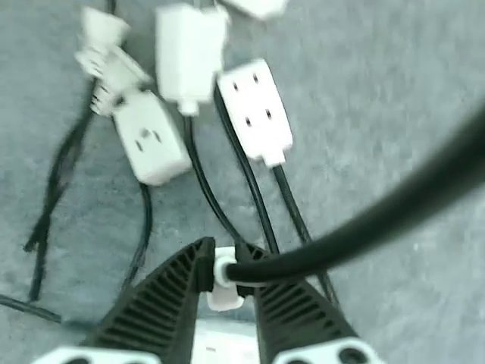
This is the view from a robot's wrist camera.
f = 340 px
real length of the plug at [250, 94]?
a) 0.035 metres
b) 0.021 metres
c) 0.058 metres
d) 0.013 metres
c) 0.058 metres
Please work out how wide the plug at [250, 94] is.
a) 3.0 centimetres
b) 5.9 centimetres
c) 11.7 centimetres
a) 3.0 centimetres
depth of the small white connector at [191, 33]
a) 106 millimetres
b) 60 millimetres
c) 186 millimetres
c) 186 millimetres
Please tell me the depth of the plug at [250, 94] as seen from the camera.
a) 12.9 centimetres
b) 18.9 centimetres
b) 18.9 centimetres
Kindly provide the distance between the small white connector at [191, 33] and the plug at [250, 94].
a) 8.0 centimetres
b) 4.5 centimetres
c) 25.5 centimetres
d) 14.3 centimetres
b) 4.5 centimetres
